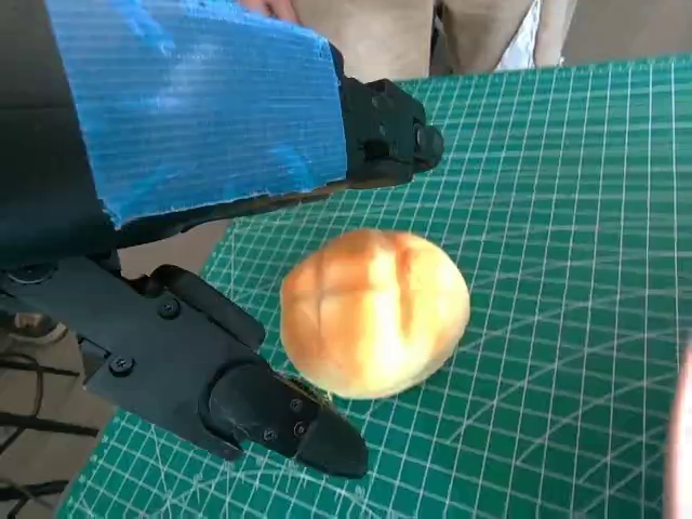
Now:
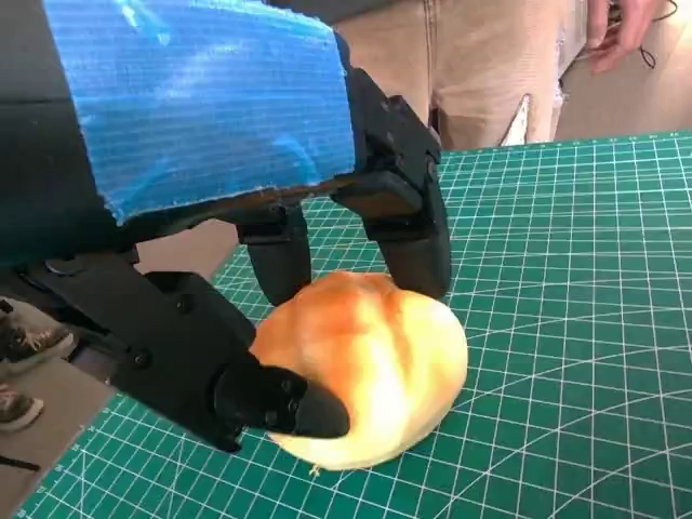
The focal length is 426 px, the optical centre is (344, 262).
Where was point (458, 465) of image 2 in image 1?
[470, 396]
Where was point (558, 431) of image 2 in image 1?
[555, 367]
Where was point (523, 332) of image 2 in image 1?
[529, 276]
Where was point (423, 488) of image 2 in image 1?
[440, 414]
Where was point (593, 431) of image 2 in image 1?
[584, 367]
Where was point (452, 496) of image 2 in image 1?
[464, 422]
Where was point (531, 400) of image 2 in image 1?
[533, 340]
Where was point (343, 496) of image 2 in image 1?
[373, 423]
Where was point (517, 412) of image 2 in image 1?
[520, 350]
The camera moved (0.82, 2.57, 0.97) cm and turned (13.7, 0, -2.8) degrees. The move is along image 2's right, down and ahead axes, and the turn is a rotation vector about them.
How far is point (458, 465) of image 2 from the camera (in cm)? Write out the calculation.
Match in image 1: (470, 396)
Lens distortion: small
Without the rotation = (470, 396) rotated by (-13.7, 0, 2.8) degrees = (475, 527)
Disparity in y = 527 − 465 = 62 px
Pixels from centre = 527 − 262 = 265 px
Depth = (focal length × move down − pixels from centre × move ahead) / disparity = (426 × 2.57 − 265 × 0.97) / 62 = (1094.82 − 257.05) / 62 = 837.77 / 62 = 13.5 cm
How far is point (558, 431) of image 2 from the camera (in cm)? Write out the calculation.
Match in image 1: (555, 367)
Lens distortion: small
Without the rotation = (555, 367) rotated by (-13.7, 0, 2.8) degrees = (567, 496)
Disparity in y = 496 − 431 = 65 px
Pixels from centre = 496 − 262 = 234 px
Depth = (focal length × move down − pixels from centre × move ahead) / disparity = (426 × 2.57 − 234 × 0.97) / 65 = (1094.82 − 226.98) / 65 = 867.84 / 65 = 13.4 cm
